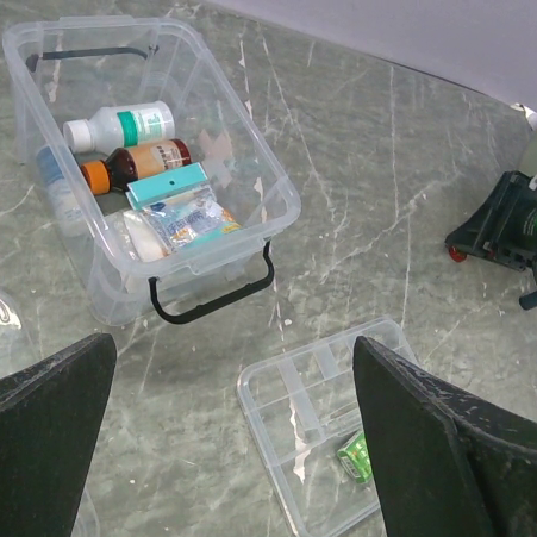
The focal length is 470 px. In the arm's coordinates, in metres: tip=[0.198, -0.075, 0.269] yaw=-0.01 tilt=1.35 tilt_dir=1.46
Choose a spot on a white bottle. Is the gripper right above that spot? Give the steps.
White bottle: pixel (129, 125)
Going straight down, the gripper lands at: (114, 447)
Offset right in the image ~ -0.035 m (measured in the arm's xy plane; from this camera angle, the point appears right of the landing spot)
Offset up in the image ~ 0.282 m
Image right, in the arm's axes = (cos(yaw), sin(yaw)) = (cos(-0.01), sin(-0.01)) = (1.000, -0.010)
Image up, in the arm's axes = (-sin(yaw), cos(yaw)) = (0.010, 1.000)
Move = offset right * image right + offset up * image up = -0.035 * (1.000, -0.010) + 0.282 * (0.010, 1.000) = (-0.032, 0.282) m
Target = tip + move = (0.198, -0.075) + (-0.032, 0.282) = (0.166, 0.207) m
Length of the move = sqrt((-0.032)**2 + 0.282**2) = 0.284 m
Lined up (within 0.02 m)? 0.284 >= 0.02, so no
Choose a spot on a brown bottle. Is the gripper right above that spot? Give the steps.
Brown bottle: pixel (135, 163)
Going straight down, the gripper lands at: (114, 447)
Offset right in the image ~ -0.023 m (measured in the arm's xy plane; from this camera angle, the point appears right of the landing spot)
Offset up in the image ~ 0.238 m
Image right, in the arm's axes = (cos(yaw), sin(yaw)) = (cos(-0.01), sin(-0.01)) = (1.000, -0.010)
Image up, in the arm's axes = (-sin(yaw), cos(yaw)) = (0.010, 1.000)
Move = offset right * image right + offset up * image up = -0.023 * (1.000, -0.010) + 0.238 * (0.010, 1.000) = (-0.021, 0.238) m
Target = tip + move = (0.198, -0.075) + (-0.021, 0.238) = (0.177, 0.163) m
Length of the move = sqrt((-0.021)**2 + 0.238**2) = 0.239 m
Lined up (within 0.02 m)? 0.239 >= 0.02, so no
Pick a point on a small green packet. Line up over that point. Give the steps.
Small green packet: pixel (354, 455)
Going straight down, the gripper lands at: (114, 447)
Offset right in the image ~ 0.209 m
Offset up in the image ~ 0.004 m
Image right, in the arm's axes = (cos(yaw), sin(yaw)) = (cos(-0.01), sin(-0.01)) = (1.000, -0.010)
Image up, in the arm's axes = (-sin(yaw), cos(yaw)) = (0.010, 1.000)
Move = offset right * image right + offset up * image up = 0.209 * (1.000, -0.010) + 0.004 * (0.010, 1.000) = (0.209, 0.002) m
Target = tip + move = (0.198, -0.075) + (0.209, 0.002) = (0.407, -0.073) m
Length of the move = sqrt(0.209**2 + 0.002**2) = 0.209 m
Lined up before moving (within 0.02 m)? 0.209 >= 0.02, so no
